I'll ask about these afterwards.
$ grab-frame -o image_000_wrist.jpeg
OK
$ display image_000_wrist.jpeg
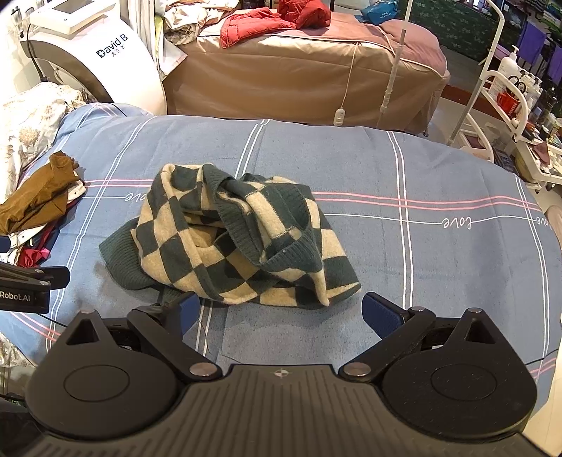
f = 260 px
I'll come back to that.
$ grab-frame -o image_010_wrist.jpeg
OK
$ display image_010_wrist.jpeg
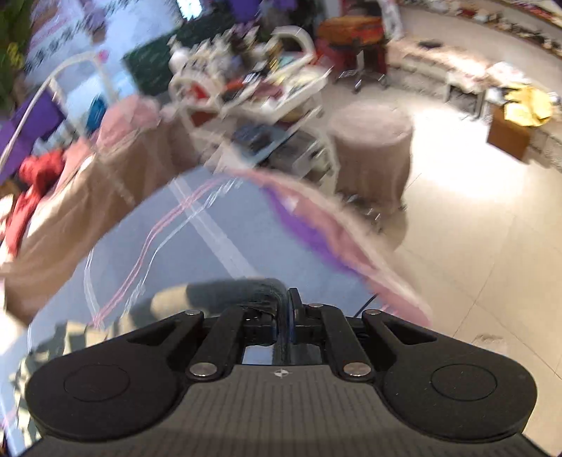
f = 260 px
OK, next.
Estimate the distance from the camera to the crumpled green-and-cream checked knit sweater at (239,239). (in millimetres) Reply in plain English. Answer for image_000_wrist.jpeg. Seen from the camera, the crumpled green-and-cream checked knit sweater at (239,239) lies at a depth of 277 millimeters.
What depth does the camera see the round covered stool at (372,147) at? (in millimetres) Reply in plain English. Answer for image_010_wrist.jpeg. The round covered stool at (372,147) appears at a camera distance of 733 millimeters.
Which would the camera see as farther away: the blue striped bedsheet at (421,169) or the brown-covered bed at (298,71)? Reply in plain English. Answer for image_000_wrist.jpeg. Of the blue striped bedsheet at (421,169) and the brown-covered bed at (298,71), the camera is farther from the brown-covered bed.
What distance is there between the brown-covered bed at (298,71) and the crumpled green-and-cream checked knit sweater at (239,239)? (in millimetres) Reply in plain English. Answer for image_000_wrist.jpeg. distance from the brown-covered bed at (298,71) to the crumpled green-and-cream checked knit sweater at (239,239) is roughly 943 millimeters
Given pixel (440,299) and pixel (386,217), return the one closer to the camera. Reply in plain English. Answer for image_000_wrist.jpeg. Looking at pixel (440,299) and pixel (386,217), what sits nearer the lens is pixel (440,299).
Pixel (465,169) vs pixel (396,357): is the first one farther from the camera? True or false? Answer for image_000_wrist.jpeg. true
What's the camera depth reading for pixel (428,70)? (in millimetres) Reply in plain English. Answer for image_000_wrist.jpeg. The camera sees pixel (428,70) at a depth of 816 millimeters.
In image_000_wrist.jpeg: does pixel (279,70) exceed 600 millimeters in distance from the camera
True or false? true
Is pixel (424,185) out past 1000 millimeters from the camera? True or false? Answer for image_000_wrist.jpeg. false
